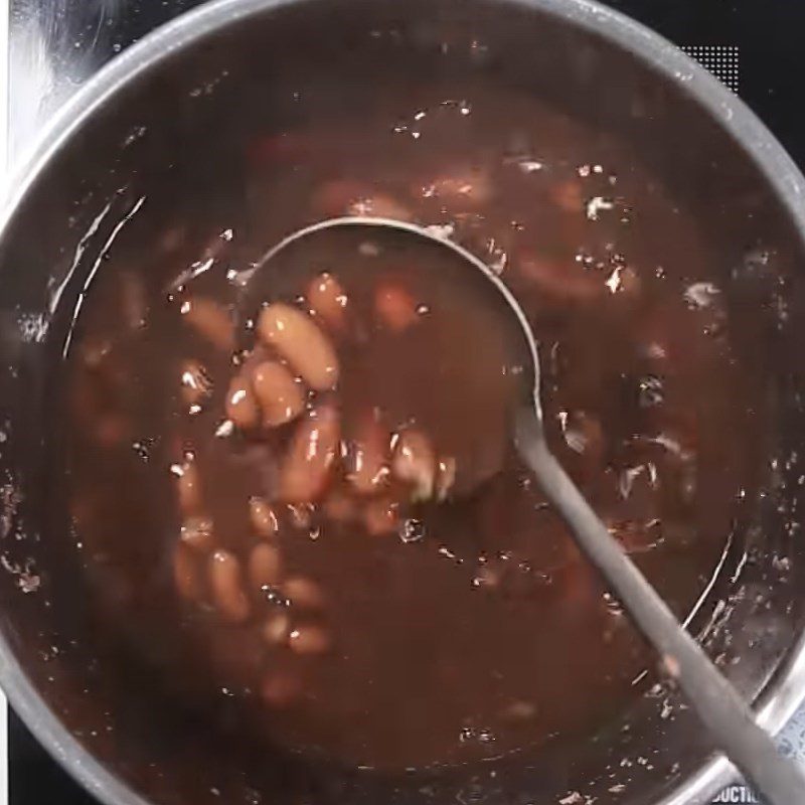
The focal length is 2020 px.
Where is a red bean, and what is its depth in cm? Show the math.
Pixel: (310, 457)
Edge pixels: (293, 502), (329, 407)
Size in pixels = sqrt((329 - 293)^2 + (502 - 407)^2) = 102 px
True size: about 2.3 cm
Distance from the camera = focal length * true size / size in pixels = 2020 * 2.3 / 102 = 45.5 cm
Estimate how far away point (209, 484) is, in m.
0.461
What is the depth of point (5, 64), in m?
0.468
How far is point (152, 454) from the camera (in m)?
0.464
